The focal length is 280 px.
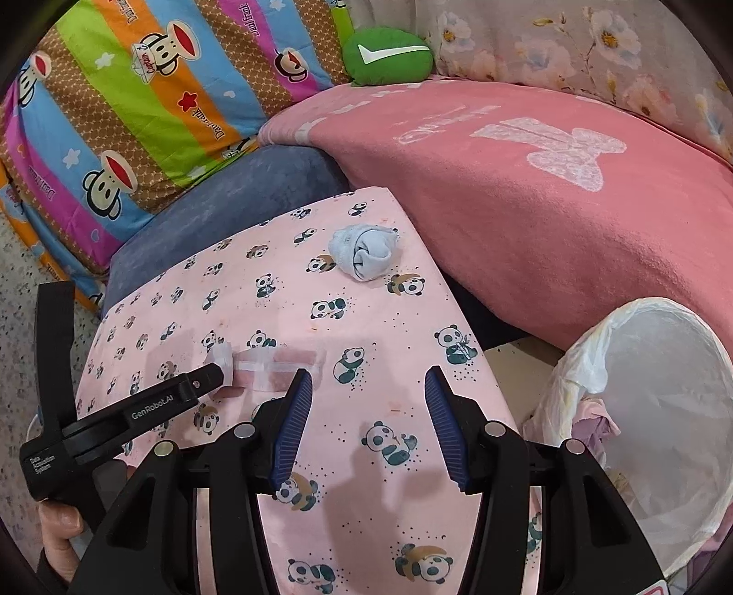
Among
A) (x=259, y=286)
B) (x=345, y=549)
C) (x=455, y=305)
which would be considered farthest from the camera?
(x=259, y=286)

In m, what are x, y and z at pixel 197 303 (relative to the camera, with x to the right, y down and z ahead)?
(-0.224, -0.006, 0.325)

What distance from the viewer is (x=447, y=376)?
0.19m

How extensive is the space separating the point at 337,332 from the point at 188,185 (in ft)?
2.88

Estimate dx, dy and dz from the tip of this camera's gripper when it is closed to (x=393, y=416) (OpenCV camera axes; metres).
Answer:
(0.016, 0.038, 0.057)

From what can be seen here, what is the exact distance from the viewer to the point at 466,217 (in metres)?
0.37

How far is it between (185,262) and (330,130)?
417mm

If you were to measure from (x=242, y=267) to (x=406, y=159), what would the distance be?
287 millimetres

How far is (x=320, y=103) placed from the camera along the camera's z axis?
0.76m

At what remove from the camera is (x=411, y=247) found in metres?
0.29

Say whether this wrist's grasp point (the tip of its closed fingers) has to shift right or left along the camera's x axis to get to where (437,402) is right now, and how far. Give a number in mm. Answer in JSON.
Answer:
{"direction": "right", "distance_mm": 25}

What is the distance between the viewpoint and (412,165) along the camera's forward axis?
38.8 cm

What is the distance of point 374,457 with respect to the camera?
0.560 feet

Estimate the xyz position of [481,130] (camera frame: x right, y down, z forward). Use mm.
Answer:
(177, -278, 356)

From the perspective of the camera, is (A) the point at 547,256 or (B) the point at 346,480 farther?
(A) the point at 547,256

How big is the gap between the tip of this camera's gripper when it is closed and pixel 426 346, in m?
0.10

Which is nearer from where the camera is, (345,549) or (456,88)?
(345,549)

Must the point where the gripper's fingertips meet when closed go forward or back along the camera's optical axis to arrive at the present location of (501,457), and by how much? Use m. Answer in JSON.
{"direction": "back", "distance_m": 0.065}

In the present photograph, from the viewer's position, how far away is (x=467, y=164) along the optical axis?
0.31 meters

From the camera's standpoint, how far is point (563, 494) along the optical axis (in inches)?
1.97

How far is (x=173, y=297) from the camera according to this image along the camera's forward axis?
1.170 feet

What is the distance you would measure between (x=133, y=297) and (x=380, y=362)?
0.52m

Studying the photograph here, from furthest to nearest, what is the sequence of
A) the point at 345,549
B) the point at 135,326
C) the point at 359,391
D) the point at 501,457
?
the point at 135,326 > the point at 359,391 > the point at 345,549 > the point at 501,457

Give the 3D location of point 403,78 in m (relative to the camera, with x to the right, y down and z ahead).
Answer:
(0.133, -0.858, 0.801)

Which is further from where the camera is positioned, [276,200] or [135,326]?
[276,200]

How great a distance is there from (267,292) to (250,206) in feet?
1.28

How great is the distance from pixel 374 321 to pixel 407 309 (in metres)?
0.03
